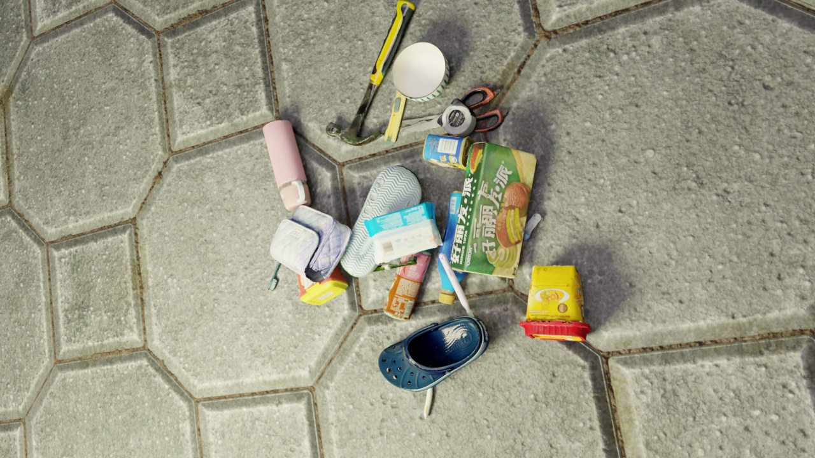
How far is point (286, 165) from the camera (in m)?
1.258
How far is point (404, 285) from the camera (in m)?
1.147
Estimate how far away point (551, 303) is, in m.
0.983
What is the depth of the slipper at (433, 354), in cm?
111.1
